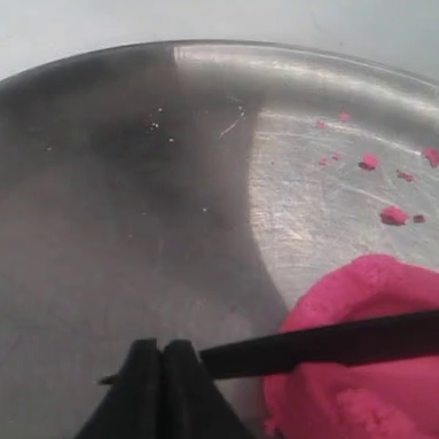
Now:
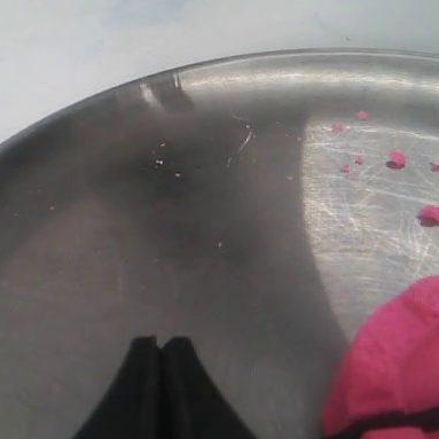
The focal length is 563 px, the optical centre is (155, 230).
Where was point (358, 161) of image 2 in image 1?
[335, 157]
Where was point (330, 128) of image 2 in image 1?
[314, 124]
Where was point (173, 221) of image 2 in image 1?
[164, 182]
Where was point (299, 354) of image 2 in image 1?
[264, 315]
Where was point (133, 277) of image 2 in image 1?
[122, 226]
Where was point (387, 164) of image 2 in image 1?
[360, 164]
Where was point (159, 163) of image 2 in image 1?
[155, 126]
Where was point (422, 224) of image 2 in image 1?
[383, 221]
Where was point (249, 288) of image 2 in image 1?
[226, 252]
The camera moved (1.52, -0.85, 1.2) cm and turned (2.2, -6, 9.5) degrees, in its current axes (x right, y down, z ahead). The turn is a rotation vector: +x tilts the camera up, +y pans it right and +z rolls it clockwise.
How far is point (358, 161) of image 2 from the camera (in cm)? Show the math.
Match in image 1: (335, 157)
Lens distortion: small
Corrected for the turn = (335, 157) rotated by (-2.2, 6, -9.5) degrees = (388, 142)
Disparity in x = 388 − 358 = 30 px
Pixels from centre = 388 − 155 = 233 px
Depth = (focal length × move right − pixels from centre × move ahead) ÷ disparity = (563 × 1.52 − 233 × 1.2) ÷ 30 = (855.76 − 279.6) ÷ 30 = 576.16 ÷ 30 = 19.2 cm
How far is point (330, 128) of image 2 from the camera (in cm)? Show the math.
Match in image 1: (314, 124)
Lens distortion: small
Corrected for the turn = (314, 124) rotated by (-2.2, 6, -9.5) degrees = (359, 113)
Disparity in x = 359 − 330 = 29 px
Pixels from centre = 359 − 155 = 204 px
Depth = (focal length × move right − pixels from centre × move ahead) ÷ disparity = (563 × 1.52 − 204 × 1.2) ÷ 29 = (855.76 − 244.8) ÷ 29 = 610.96 ÷ 29 = 21.1 cm
